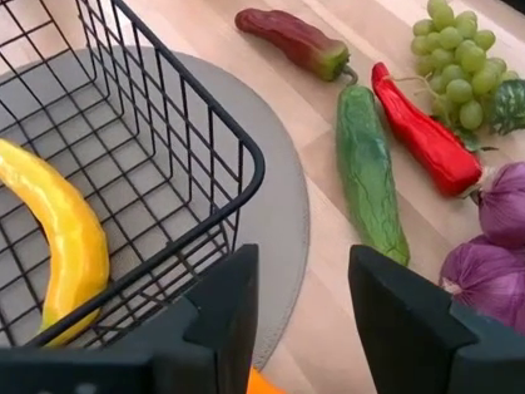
**Question:** Estimate the straight-line distance from the gripper tips to the dark red pepper at [318, 53]. Measure in centimeters.
**Answer:** 28.4

**Question:** how much do we shift the wrist sideways to center the fingers on the cucumber at [363, 153]
Measure in centimeters. Count left as positive.
**Answer:** -5.6

**Question:** What's the forward offset of the cucumber at [363, 153] from the fingertips along the tool axis? Measure in centimeters.
**Answer:** 19.5

